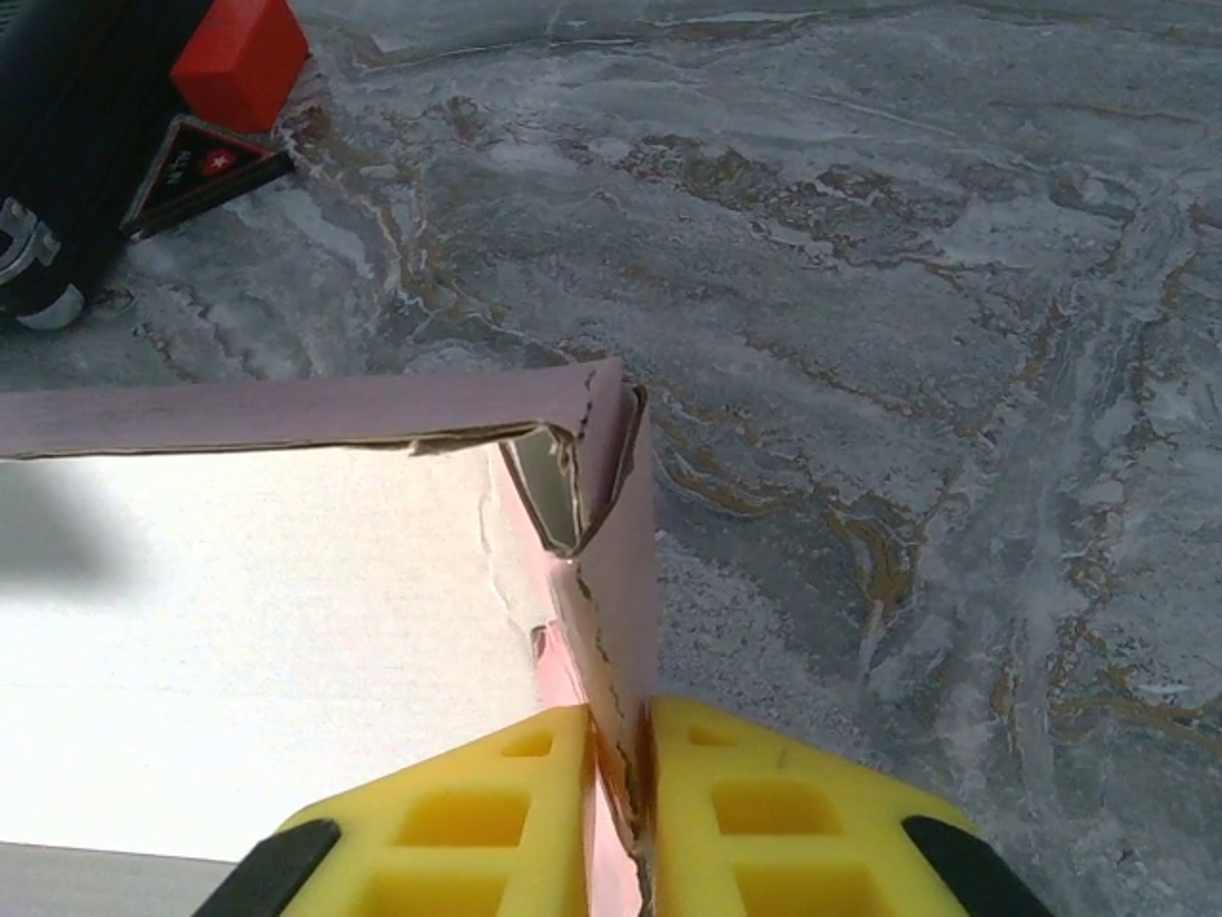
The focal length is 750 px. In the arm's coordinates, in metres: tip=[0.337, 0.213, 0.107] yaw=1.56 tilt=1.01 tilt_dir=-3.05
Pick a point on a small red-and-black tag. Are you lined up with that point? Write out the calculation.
Small red-and-black tag: at (197, 169)
Going straight down, the gripper lands at: (622, 741)
Offset right in the picture ≈ -0.182 m
Offset up in the picture ≈ 0.244 m
Picture right, in the arm's axes = (cos(yaw), sin(yaw)) = (cos(1.56), sin(1.56)) = (0.011, 1.000)
Picture up, in the arm's axes = (-sin(yaw), cos(yaw)) = (-1.000, 0.011)
Move = offset right * picture right + offset up * picture up = -0.182 * (0.011, 1.000) + 0.244 * (-1.000, 0.011) = (-0.246, -0.179) m
Goal = tip + move = (0.337, 0.213) + (-0.246, -0.179) = (0.091, 0.034) m
Distance to move = sqrt((-0.246)^2 + (-0.179)^2) = 0.304 m
Lined up (within 0.02 m)? 0.304 >= 0.02, so no
